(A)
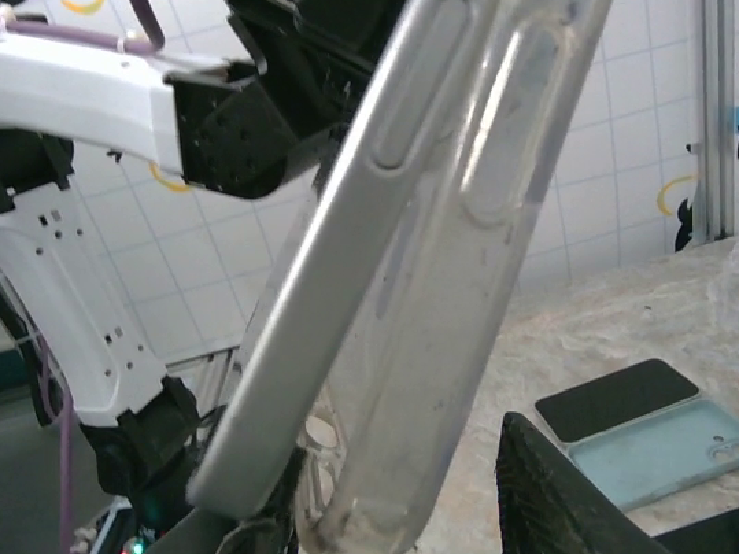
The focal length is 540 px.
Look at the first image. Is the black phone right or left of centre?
right
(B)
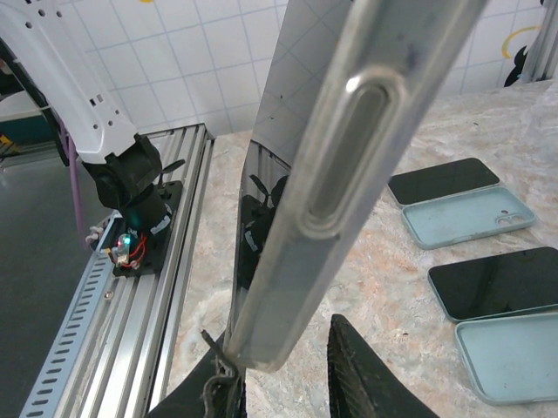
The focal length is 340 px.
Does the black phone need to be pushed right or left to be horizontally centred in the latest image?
left
